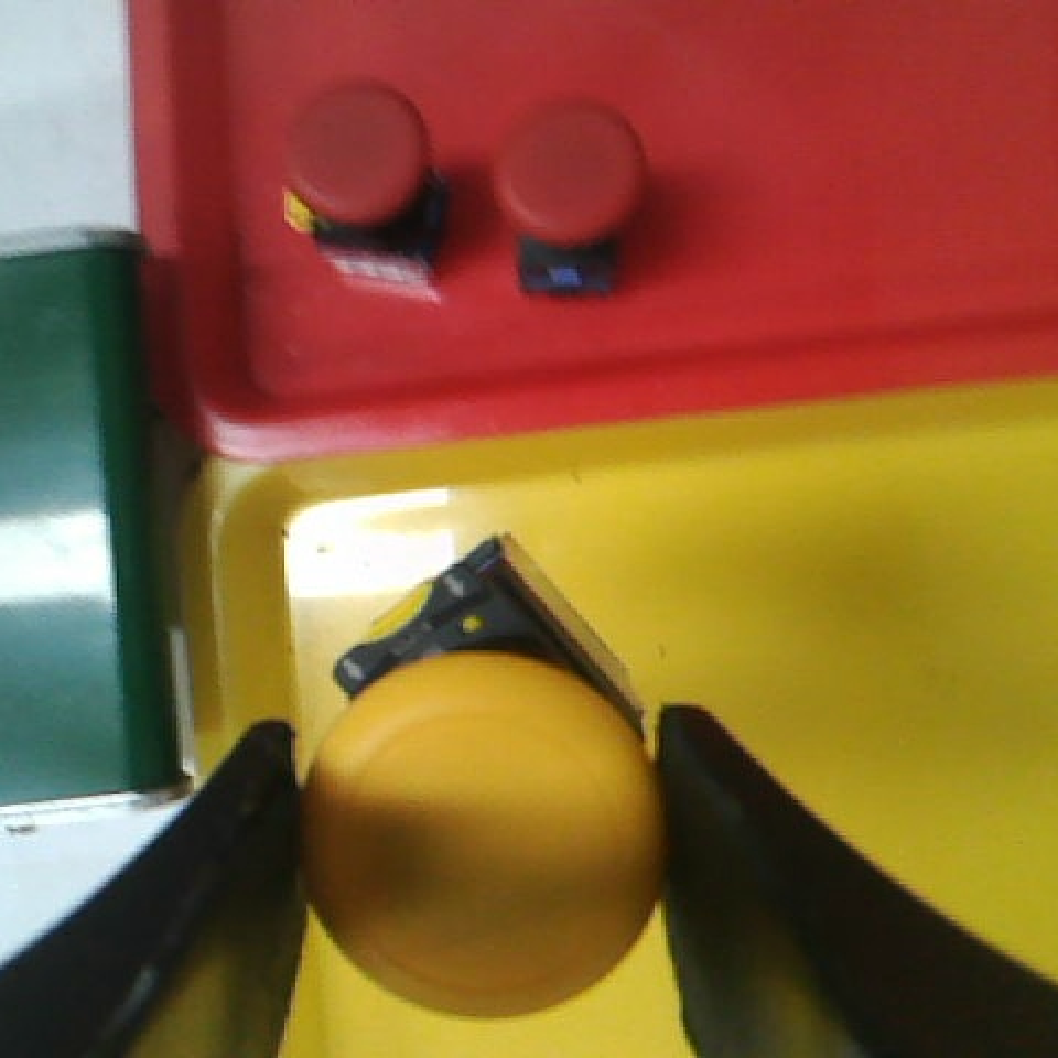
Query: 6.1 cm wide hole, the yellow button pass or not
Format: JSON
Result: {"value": true}
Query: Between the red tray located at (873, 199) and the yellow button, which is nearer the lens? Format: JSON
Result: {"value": "yellow button"}
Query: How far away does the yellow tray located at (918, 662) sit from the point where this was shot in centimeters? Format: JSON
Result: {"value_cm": 33.0}
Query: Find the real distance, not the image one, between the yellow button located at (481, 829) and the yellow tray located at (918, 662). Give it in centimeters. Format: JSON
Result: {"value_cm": 26.7}
